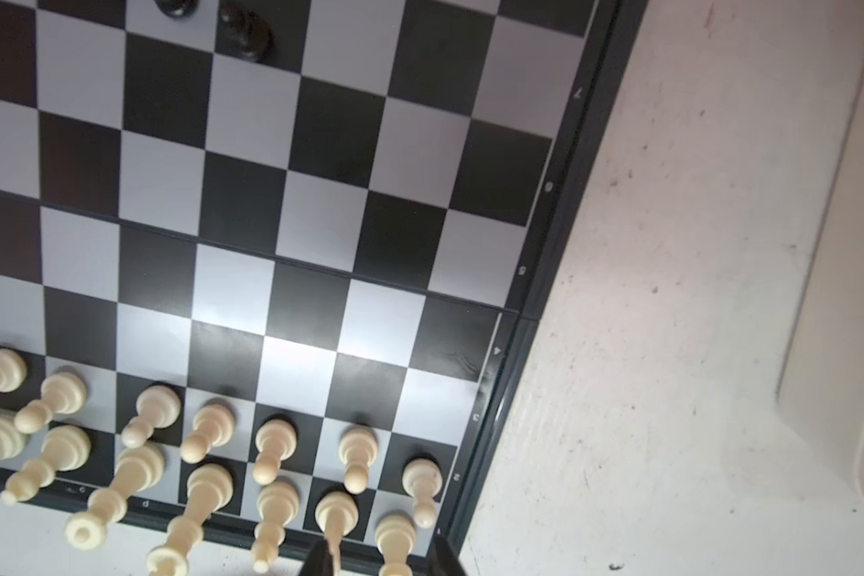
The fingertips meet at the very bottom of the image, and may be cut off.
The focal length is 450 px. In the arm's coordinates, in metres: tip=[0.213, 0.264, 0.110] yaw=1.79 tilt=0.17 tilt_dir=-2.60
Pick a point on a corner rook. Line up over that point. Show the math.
Corner rook: pixel (396, 547)
Going straight down, the gripper lands at: (383, 381)
Offset right in the image ≈ 0.006 m
Offset up in the image ≈ -0.065 m
Image right, in the arm's axes = (cos(yaw), sin(yaw)) = (cos(1.79), sin(1.79)) = (-0.217, 0.976)
Image up, in the arm's axes = (-sin(yaw), cos(yaw)) = (-0.976, -0.217)
Move = offset right × image right + offset up × image up = 0.006 × (-0.217, 0.976) + (-0.065) × (-0.976, -0.217) = (0.062, 0.020) m
Target = tip + move = (0.213, 0.264) + (0.062, 0.020) = (0.275, 0.284) m
Length of the move = √(0.062² + 0.020²) = 0.065 m
Lined up before the move (within 0.02 m)? 0.065 ≥ 0.02, so no
